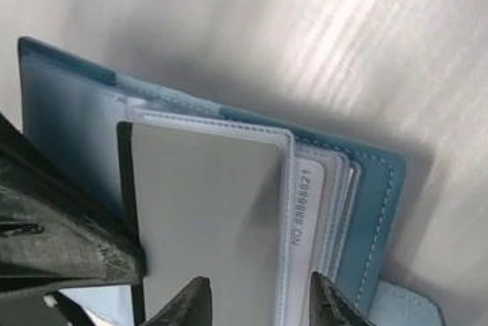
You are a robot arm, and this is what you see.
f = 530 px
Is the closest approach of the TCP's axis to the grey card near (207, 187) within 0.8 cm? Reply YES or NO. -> NO.
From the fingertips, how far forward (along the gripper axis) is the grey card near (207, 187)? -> ~30 mm.
